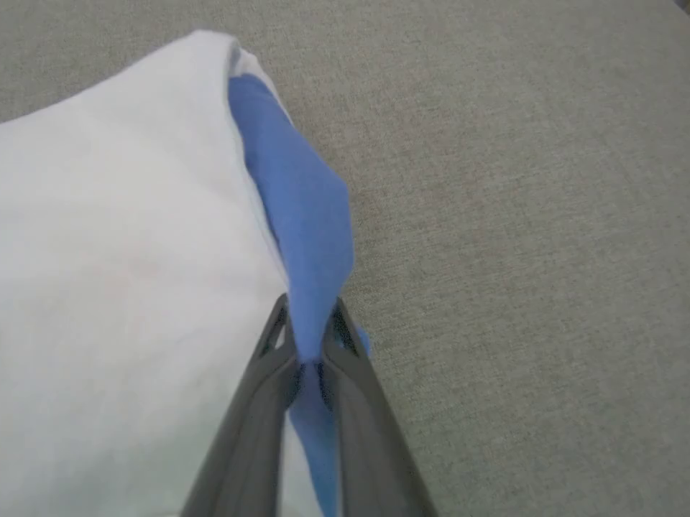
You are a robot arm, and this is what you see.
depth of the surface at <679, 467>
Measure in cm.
Around 13.0 centimetres.
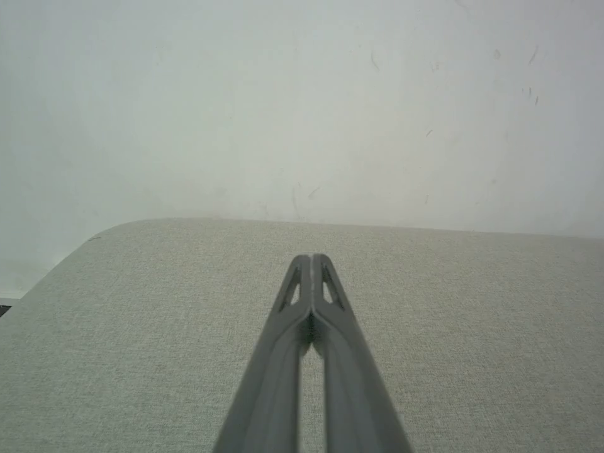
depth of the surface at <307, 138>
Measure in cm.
Around 54.7 centimetres.
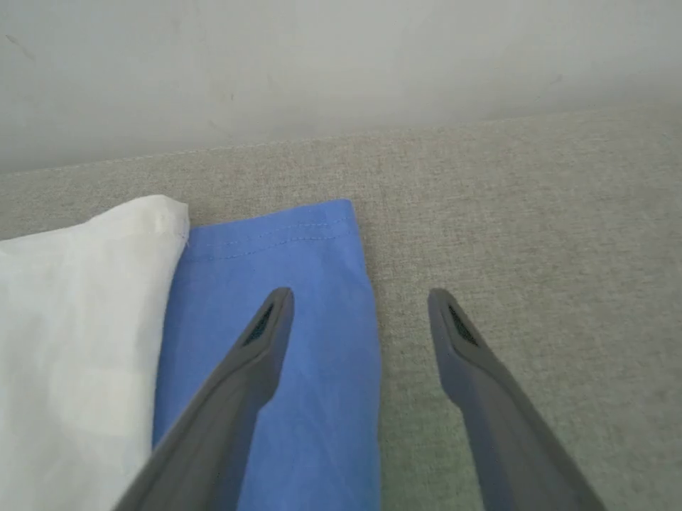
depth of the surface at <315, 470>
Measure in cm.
Around 11.7 centimetres.
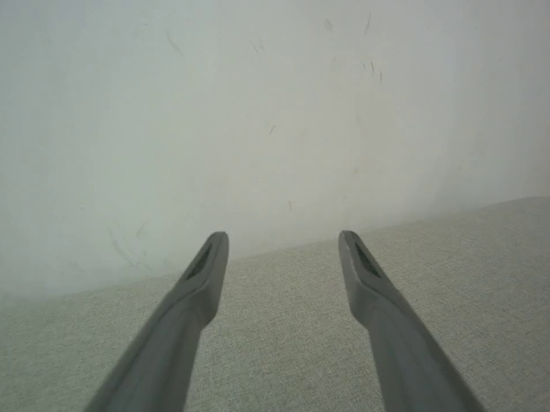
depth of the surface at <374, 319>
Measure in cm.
Around 7.3 centimetres.
